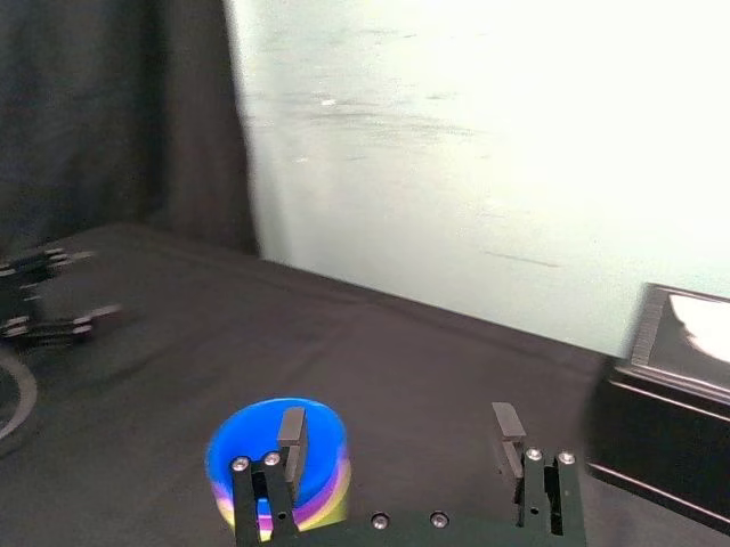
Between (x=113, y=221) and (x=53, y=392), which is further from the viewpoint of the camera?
(x=113, y=221)

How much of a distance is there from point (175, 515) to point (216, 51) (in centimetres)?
74.6

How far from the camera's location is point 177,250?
0.710 m

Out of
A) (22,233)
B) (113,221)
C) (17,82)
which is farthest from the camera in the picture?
(113,221)

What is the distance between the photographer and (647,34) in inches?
20.26

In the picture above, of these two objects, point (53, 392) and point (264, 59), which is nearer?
point (53, 392)

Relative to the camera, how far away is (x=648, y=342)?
0.951ft

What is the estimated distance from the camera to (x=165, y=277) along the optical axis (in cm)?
62.6

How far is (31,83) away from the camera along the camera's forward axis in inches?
26.23

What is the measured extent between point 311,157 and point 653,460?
0.759 metres

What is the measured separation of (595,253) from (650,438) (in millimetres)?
425

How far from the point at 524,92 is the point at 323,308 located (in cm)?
40.4

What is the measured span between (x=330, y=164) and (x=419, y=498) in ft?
2.232

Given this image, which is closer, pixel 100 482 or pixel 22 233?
pixel 100 482

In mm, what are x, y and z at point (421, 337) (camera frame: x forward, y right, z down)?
(469, 54, 60)

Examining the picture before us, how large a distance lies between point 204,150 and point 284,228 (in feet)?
0.781

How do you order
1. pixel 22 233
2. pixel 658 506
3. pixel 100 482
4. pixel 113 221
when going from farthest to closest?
pixel 113 221 > pixel 22 233 > pixel 100 482 > pixel 658 506

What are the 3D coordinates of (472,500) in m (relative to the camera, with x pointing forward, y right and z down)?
(0.303, 0.070, 0.149)

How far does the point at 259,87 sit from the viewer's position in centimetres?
88.5

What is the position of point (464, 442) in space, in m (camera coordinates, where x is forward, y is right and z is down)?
(0.346, 0.074, 0.125)

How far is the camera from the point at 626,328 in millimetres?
667

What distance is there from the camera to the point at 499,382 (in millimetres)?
404

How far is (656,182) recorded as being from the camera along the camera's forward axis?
1.863 ft
